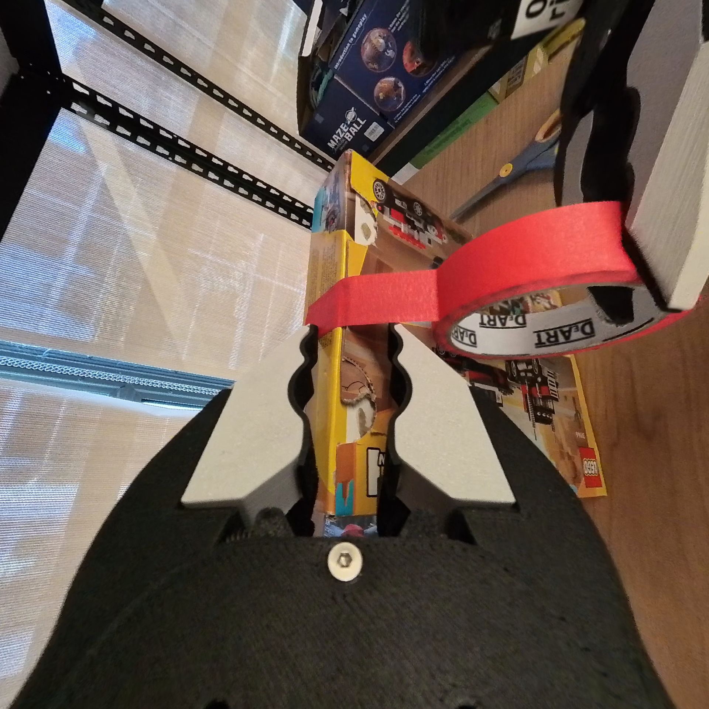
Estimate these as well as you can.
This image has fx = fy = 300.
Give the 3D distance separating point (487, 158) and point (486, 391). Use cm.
40.5 cm
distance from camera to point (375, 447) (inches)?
5.1 in
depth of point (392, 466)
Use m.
0.072 m
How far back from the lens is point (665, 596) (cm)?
20.6 cm
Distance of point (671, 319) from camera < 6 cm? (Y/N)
N
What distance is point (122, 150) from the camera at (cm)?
52.9 cm
